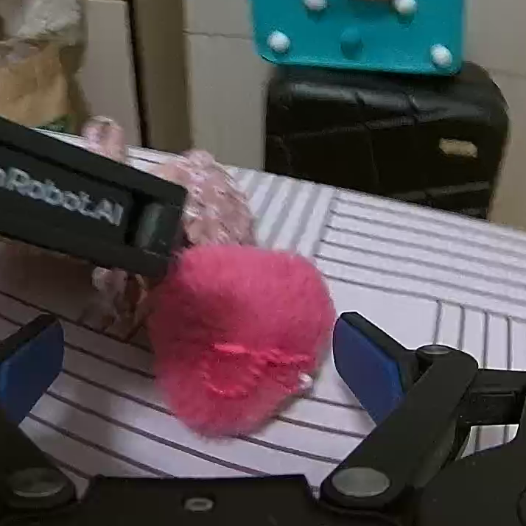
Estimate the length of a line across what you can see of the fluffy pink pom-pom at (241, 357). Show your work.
Real span: about 5.6 cm
Endpoints: (241, 245), (241, 433)
Apparent span = 433 - 245 = 188 px
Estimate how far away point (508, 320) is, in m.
0.183
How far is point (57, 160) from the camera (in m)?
0.090
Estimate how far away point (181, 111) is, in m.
1.086
